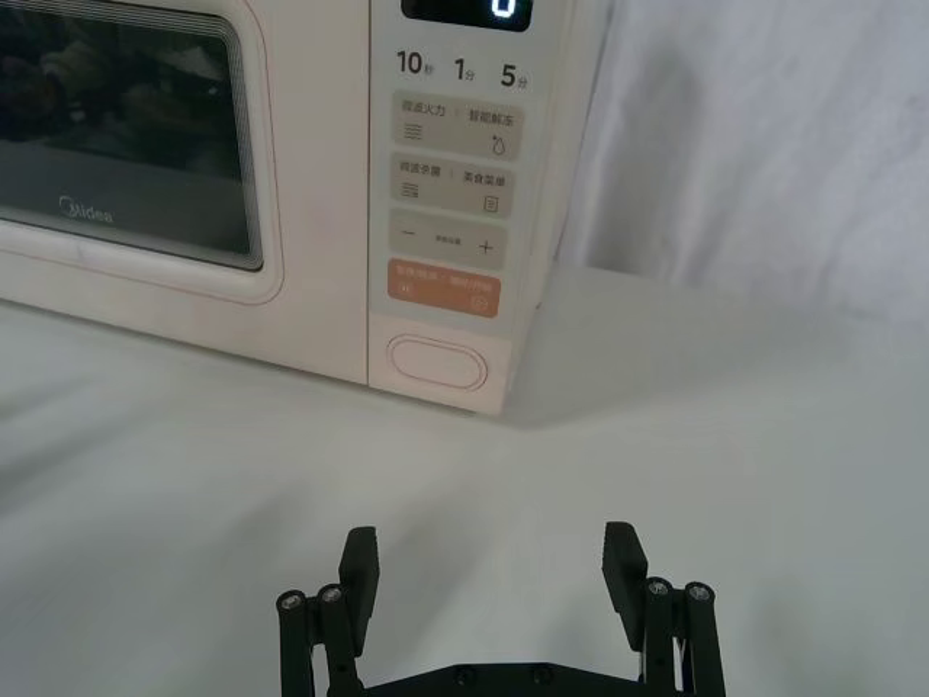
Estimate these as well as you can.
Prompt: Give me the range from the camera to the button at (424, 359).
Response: It's 32.2cm away.

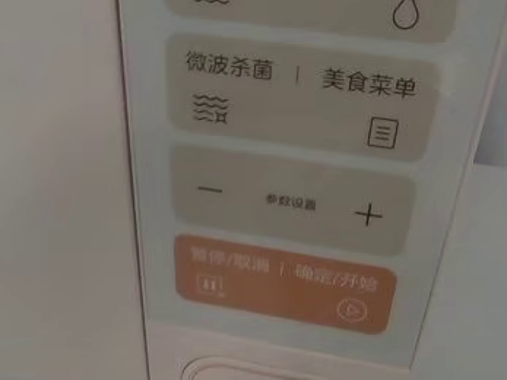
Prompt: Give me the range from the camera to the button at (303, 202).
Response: It's 14.0cm away.

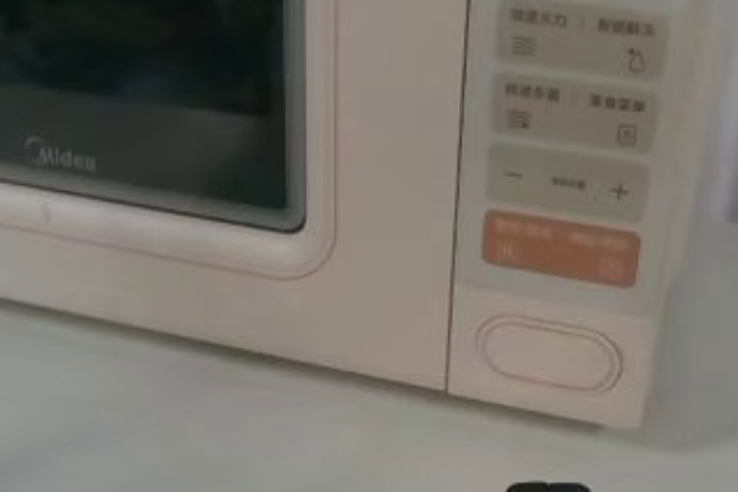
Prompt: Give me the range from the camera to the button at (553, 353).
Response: It's 36.2cm away.

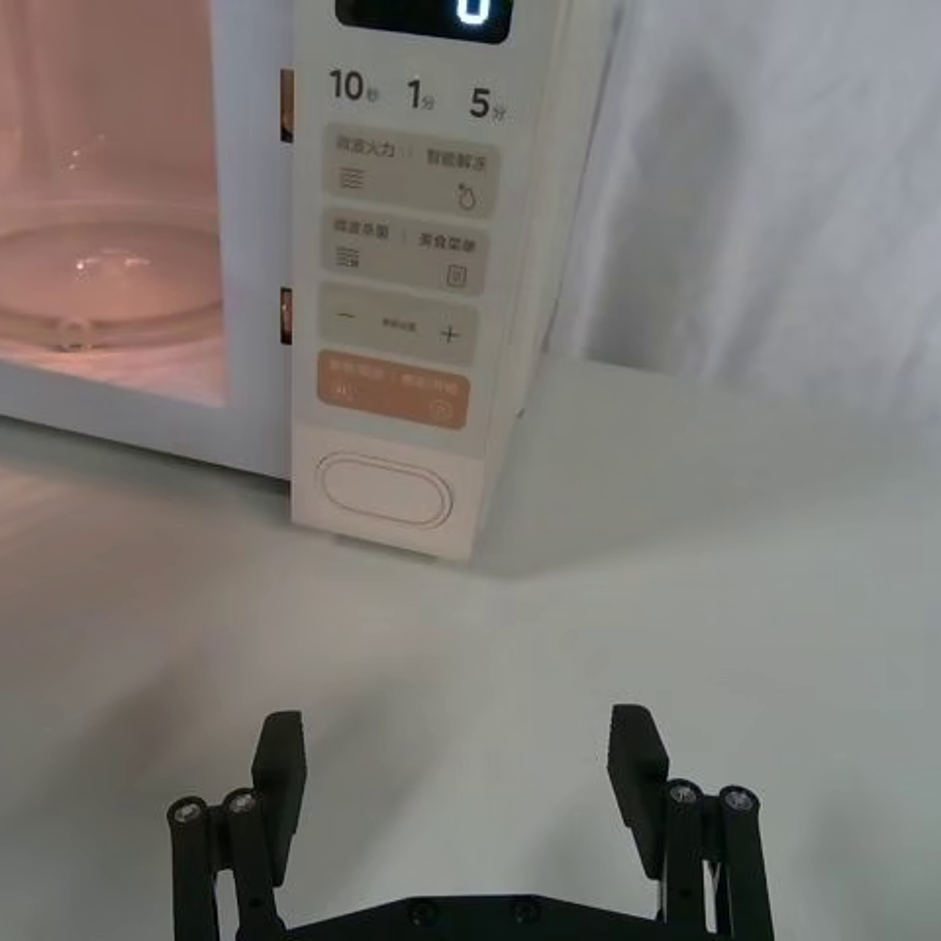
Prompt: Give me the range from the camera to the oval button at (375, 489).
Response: It's 32.2cm away.

